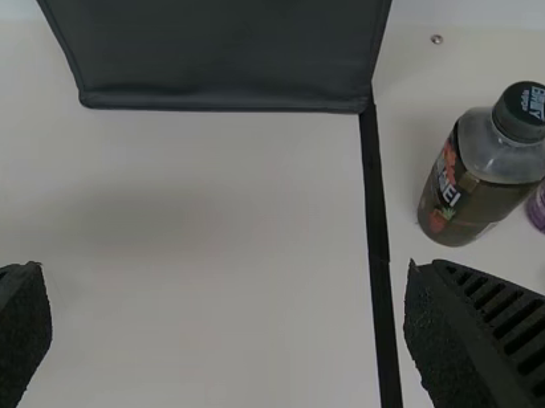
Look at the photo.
The span of the bottle at (492,160) from edge to edge is seven centimetres.
Checking the bottle at (492,160) against the black strip at (374,190), the farther from the camera turns out to be the black strip.
